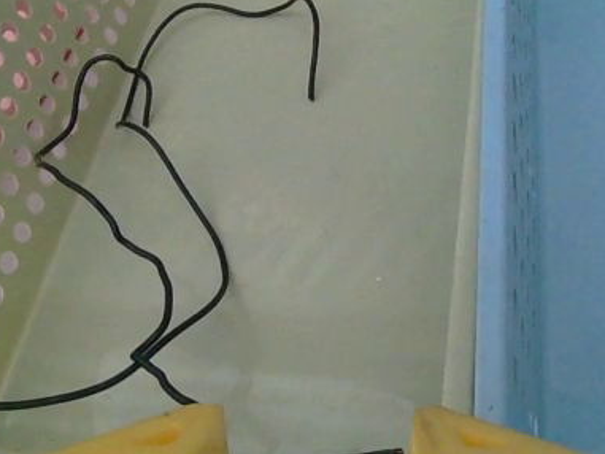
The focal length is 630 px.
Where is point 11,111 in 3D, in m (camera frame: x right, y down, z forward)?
(-0.127, -0.050, 0.271)

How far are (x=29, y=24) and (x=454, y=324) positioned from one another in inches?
9.62

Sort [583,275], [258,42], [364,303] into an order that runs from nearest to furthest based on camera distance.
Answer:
[583,275] < [364,303] < [258,42]

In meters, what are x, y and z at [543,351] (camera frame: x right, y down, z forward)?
(0.073, 0.038, 0.188)

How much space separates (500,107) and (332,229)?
108 mm

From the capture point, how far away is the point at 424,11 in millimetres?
281

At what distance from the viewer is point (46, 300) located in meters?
0.272

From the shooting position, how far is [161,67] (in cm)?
32.7

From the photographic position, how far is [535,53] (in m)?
0.242

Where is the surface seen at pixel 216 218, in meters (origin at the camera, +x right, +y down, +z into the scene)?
(-0.036, -0.004, 0.262)

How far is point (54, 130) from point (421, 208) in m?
0.175

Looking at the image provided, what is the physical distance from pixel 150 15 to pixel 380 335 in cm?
23.9

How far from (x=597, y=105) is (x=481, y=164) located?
11.7cm

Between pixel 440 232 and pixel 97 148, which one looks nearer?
pixel 440 232

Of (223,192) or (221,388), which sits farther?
(223,192)

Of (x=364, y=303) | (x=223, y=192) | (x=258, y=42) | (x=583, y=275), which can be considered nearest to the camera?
(x=583, y=275)

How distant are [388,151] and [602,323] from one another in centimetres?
10.2

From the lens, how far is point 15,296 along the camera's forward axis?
266mm

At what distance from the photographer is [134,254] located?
10.56 inches

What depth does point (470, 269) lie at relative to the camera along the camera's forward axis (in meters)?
0.125

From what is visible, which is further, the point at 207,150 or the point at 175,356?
the point at 207,150

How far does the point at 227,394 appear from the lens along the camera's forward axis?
0.220 m

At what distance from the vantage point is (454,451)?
0.076 meters
